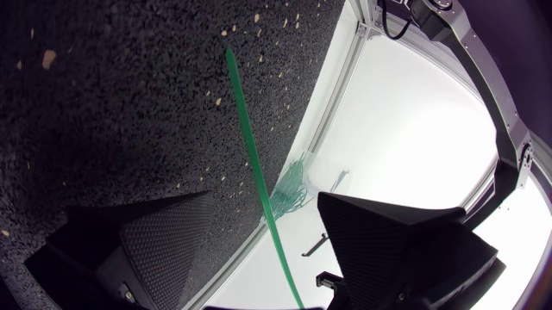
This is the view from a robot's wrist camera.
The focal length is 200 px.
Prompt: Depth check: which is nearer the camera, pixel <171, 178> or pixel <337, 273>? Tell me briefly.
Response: Between pixel <171, 178> and pixel <337, 273>, the one more in the foreground is pixel <171, 178>.

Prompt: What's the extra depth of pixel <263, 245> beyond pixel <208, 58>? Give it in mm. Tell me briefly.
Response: In this image, pixel <263, 245> is behind pixel <208, 58> by roughly 523 mm.

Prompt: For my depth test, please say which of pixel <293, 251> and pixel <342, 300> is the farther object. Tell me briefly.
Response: When pixel <293, 251> and pixel <342, 300> are compared by camera distance, the farther is pixel <293, 251>.

